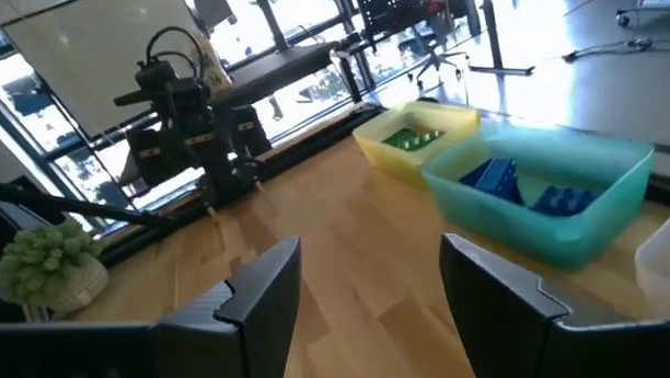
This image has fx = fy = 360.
If I drew a straight line from the surface at x=648, y=310 to the surface at x=470, y=336, how long would it be?
Options: 11.7 cm | 17.7 cm | 26.9 cm
26.9 cm
Is the surface at x=470, y=336 in excess of 20 cm from the lens?
Options: Yes | No
No
Give me the range from the camera to the surface at x=224, y=47.
Options: 324.7 cm | 187.9 cm
324.7 cm
Where along the depth axis is the surface at x=342, y=119, counting from the camera?
Options: 32.9 cm | 86.3 cm | 53.3 cm | 20.3 cm
86.3 cm
is the surface at x=648, y=310 behind the surface at x=99, y=119 depth-wise
Options: Yes | No
No
Tell me if the surface at x=140, y=356 is farther away than the surface at x=122, y=53.
Options: Yes | No
No
Please determine how far apart the surface at x=140, y=356 and the surface at x=342, y=119 are.
Options: 237.1 cm | 50.7 cm | 84.8 cm | 141.8 cm
84.8 cm
